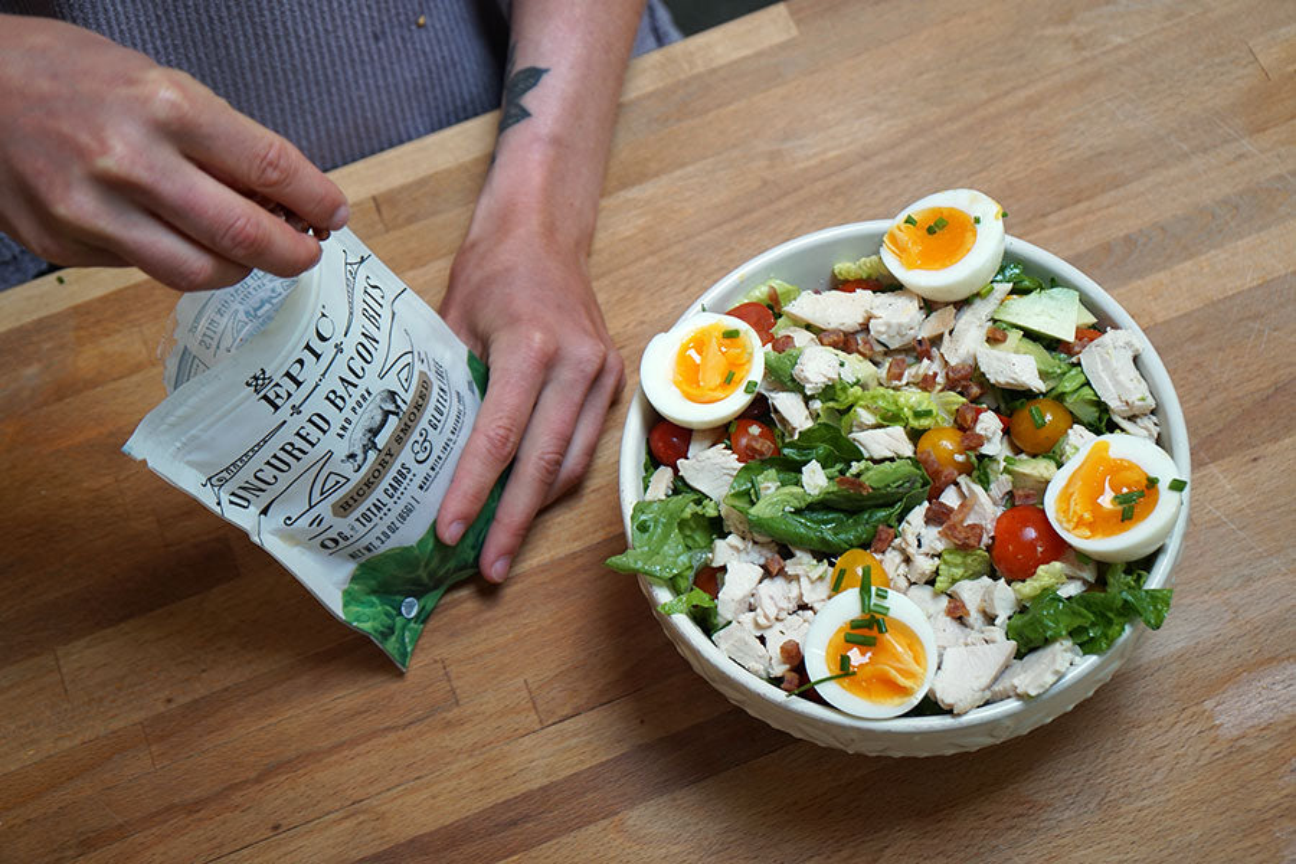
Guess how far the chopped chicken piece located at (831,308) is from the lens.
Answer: It's roughly 724 mm from the lens.
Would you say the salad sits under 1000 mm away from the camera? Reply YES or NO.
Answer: YES
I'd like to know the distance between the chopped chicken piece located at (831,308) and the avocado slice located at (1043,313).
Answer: About 87 mm, straight-line.
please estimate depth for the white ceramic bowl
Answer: Roughly 647 mm from the viewpoint.
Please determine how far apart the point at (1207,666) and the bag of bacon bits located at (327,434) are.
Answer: About 380 mm, straight-line.
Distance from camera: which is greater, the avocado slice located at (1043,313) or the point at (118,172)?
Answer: Looks like the avocado slice located at (1043,313).
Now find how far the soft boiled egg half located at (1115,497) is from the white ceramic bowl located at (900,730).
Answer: The distance is about 124 mm.
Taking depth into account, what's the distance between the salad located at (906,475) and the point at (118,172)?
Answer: approx 321 mm
